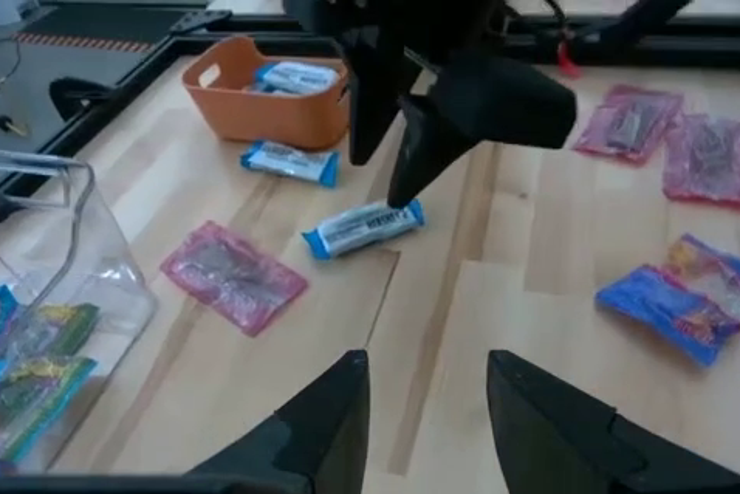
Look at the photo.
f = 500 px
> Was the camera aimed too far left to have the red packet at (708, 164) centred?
yes
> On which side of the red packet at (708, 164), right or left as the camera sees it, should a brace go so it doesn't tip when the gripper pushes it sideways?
right
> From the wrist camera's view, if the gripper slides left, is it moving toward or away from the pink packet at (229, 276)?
toward
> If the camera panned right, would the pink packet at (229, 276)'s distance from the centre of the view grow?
yes
